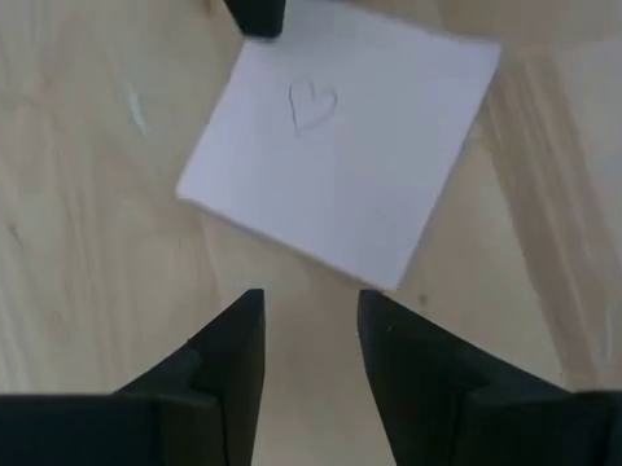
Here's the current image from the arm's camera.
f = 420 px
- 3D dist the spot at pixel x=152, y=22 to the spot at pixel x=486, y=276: 14.0 cm
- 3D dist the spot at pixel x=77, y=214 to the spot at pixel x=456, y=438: 13.3 cm
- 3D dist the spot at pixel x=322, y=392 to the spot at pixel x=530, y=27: 12.9 cm
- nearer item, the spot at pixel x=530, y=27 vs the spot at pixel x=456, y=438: the spot at pixel x=456, y=438
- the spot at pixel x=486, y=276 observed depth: 12.8 cm
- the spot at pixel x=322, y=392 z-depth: 12.8 cm
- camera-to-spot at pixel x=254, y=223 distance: 13.5 cm
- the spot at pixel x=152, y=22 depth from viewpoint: 14.5 cm
